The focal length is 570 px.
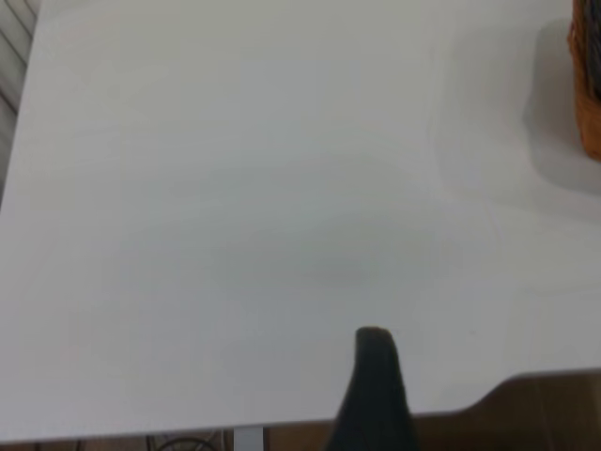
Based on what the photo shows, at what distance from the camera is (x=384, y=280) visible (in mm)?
495

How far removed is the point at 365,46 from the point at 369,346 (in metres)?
0.549

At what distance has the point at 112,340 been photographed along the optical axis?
492mm

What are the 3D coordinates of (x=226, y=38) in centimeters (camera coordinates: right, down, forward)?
(-8.8, -21.4, 63.6)

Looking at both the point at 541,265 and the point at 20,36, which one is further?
the point at 20,36

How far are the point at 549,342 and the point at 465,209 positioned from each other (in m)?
0.134

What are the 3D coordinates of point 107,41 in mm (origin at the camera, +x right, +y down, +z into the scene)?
(-222, -213, 647)

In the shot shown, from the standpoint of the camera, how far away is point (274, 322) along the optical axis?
48.7cm

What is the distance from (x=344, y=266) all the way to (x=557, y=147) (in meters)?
0.231

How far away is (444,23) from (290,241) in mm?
301

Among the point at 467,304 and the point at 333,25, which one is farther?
the point at 333,25

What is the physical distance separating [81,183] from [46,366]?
0.587 feet

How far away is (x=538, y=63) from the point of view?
1.922ft

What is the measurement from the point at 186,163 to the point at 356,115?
0.577ft

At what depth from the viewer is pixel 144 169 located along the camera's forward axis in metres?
0.567

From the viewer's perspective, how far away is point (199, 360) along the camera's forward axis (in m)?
0.478

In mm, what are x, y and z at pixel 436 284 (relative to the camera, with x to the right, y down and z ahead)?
(110, 44, 489)

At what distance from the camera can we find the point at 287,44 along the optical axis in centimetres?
62.5

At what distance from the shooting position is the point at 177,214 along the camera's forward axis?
0.542 meters

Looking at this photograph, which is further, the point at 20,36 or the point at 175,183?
the point at 20,36

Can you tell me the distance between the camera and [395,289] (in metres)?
0.490
